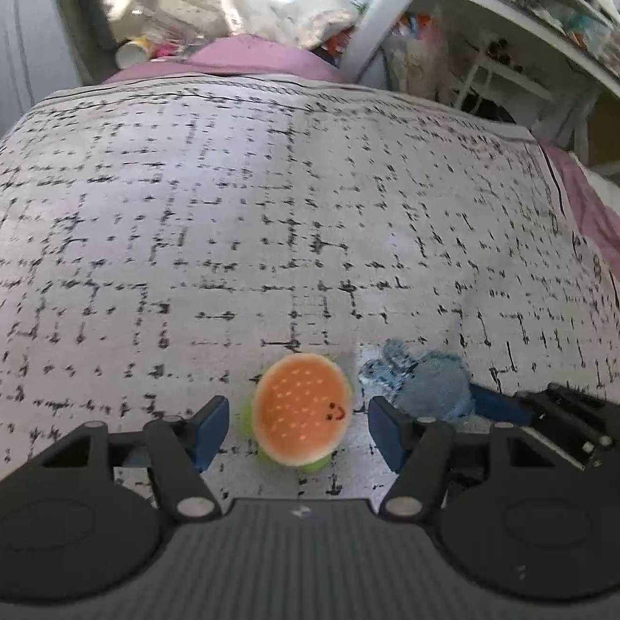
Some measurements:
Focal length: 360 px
estimated width of the burger plush (cm) ... 4.9
depth at the bed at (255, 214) (cm) ... 27.0
